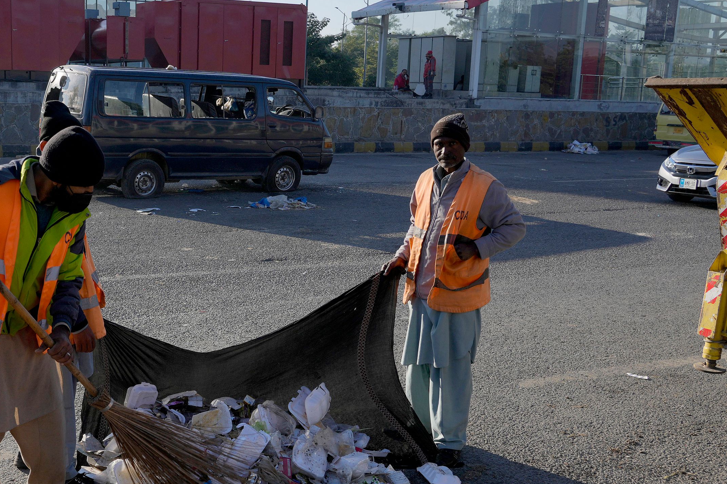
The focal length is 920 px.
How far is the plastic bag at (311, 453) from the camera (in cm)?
418.8
